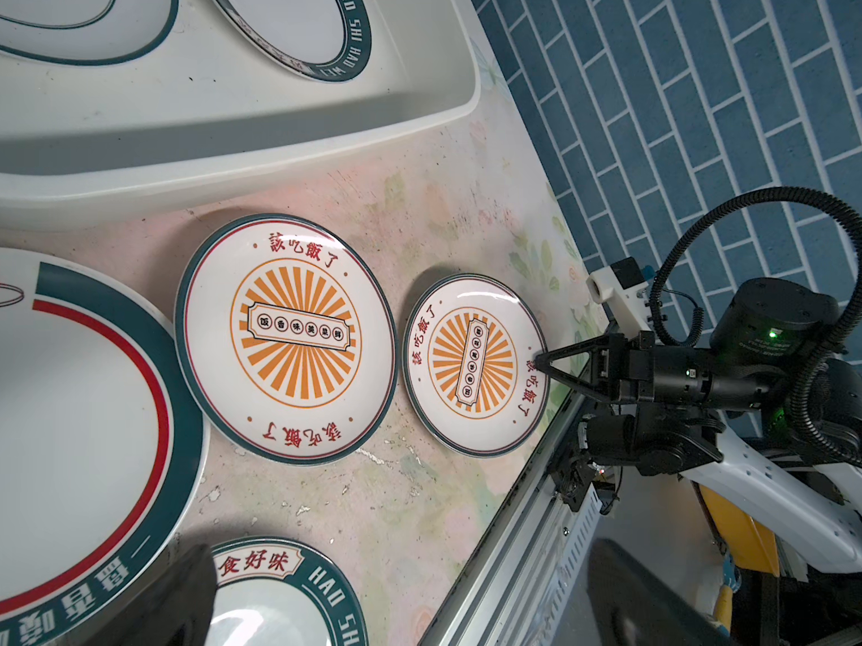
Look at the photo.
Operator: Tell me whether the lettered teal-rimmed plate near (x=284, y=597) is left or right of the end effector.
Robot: left
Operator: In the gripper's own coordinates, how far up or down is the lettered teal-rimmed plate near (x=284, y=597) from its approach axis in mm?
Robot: 170 mm down
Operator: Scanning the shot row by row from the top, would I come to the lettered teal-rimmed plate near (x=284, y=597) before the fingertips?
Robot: no
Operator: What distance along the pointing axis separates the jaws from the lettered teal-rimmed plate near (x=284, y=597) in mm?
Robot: 94 mm
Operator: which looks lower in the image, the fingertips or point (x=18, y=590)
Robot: point (x=18, y=590)
